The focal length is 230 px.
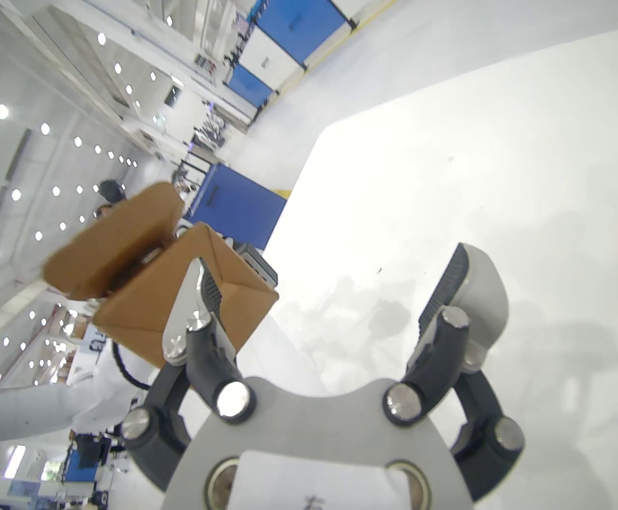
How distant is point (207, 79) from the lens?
4764 millimetres

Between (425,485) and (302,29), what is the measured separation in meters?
4.78

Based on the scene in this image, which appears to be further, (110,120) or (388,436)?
(110,120)

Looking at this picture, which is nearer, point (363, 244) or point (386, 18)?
point (363, 244)

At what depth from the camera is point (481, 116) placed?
1.133 ft

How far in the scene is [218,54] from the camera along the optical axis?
4862mm

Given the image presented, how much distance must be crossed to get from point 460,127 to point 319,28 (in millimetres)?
4247

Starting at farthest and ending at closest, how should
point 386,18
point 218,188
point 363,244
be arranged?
point 386,18
point 218,188
point 363,244

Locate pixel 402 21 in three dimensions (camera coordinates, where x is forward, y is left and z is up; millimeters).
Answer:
(2156, -845, 2179)

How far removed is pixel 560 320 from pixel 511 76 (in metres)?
0.36

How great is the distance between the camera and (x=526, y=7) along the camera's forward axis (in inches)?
45.29

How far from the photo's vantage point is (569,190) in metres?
0.23

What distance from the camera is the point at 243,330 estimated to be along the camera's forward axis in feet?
0.58

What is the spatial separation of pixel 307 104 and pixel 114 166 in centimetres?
509.3

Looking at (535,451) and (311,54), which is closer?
(535,451)

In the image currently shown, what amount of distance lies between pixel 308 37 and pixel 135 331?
4734mm

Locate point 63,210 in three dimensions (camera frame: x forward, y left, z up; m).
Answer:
(4.857, 5.746, 0.781)

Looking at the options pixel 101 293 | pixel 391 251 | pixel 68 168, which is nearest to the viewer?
pixel 101 293

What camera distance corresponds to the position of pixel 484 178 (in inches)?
12.12

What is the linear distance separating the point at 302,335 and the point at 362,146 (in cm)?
45.0

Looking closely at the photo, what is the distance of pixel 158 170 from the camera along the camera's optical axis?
5665 mm

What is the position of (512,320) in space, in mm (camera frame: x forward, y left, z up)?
(229, -199, -77)

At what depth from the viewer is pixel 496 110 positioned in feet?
1.08
